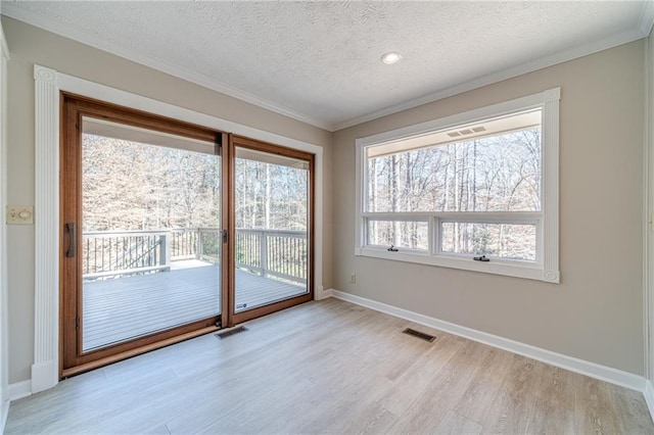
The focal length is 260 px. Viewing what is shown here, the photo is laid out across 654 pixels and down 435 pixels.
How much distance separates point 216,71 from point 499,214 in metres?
3.01

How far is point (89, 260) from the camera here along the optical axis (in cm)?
213

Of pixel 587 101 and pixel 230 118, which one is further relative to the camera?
pixel 230 118

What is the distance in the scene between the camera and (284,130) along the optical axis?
3.38m

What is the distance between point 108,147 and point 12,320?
1.37 metres

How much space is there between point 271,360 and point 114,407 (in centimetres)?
102

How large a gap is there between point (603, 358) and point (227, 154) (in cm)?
374

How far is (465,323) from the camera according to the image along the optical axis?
2.68 meters

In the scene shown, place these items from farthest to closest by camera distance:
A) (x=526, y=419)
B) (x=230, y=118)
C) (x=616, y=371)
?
1. (x=230, y=118)
2. (x=616, y=371)
3. (x=526, y=419)

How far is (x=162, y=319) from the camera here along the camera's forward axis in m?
2.62

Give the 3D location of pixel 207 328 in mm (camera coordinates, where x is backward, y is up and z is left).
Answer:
(-2770, -1167, 1253)

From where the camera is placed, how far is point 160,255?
2557 millimetres

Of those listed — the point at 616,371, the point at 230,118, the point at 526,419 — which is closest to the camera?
the point at 526,419

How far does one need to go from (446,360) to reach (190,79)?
346 centimetres

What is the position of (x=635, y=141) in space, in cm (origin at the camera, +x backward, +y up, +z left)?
(-188, 54, -220)

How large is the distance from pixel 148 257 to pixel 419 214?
287cm

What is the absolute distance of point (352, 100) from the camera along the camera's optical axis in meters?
3.11

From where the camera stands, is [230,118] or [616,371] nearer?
[616,371]

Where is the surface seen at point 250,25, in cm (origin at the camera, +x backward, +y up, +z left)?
(-188, 137, 54)

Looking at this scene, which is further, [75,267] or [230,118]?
[230,118]

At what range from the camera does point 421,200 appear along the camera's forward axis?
3.13 metres

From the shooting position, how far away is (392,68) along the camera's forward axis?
2404 millimetres

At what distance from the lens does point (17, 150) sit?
5.74 feet
